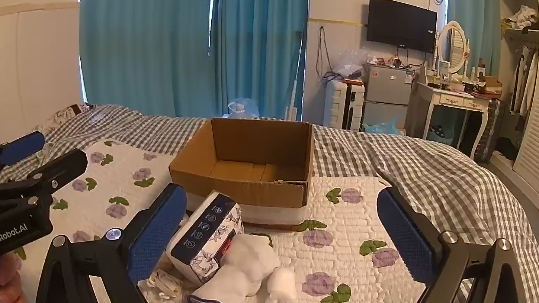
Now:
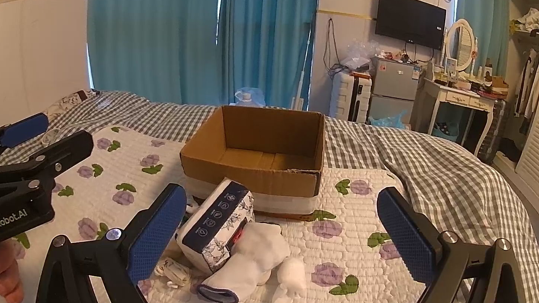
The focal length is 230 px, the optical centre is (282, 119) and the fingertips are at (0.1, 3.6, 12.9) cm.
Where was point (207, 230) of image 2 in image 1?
[194, 242]
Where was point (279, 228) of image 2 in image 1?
[267, 239]
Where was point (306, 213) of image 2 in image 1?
[296, 223]
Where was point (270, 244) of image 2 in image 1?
[258, 255]
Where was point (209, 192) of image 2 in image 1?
[197, 204]
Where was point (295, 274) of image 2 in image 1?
[285, 285]
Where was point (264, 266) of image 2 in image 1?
[253, 277]
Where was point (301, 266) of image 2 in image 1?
[291, 276]
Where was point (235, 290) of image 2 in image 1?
[224, 301]
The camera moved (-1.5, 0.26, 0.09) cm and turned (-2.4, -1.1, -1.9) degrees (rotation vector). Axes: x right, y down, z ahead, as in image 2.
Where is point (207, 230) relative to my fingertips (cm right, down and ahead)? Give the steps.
Same point in image 1: (194, 242)
Lens distortion: too large to triangulate
Depth ≈ 22.9 cm
Right of the camera ≈ -8.5 cm
Down from the camera ≈ 12.6 cm
Offset = (right, down, depth) − fingertips = (-8.5, 12.6, 22.9) − (0.1, 3.6, 12.9) = (-8.6, 9.0, 10.0) cm
Between the fingers? no
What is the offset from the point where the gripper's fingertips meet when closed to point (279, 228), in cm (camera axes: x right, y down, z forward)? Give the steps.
Same point in image 1: (267, 239)
Lens distortion: too large to triangulate
Depth ≈ 26.8 cm
Right of the camera ≈ -0.4 cm
Down from the camera ≈ 13.8 cm
Offset = (right, down, depth) − fingertips = (-0.4, 13.8, 26.8) − (0.1, 3.6, 12.9) = (-0.5, 10.2, 13.9) cm
Between the fingers? no
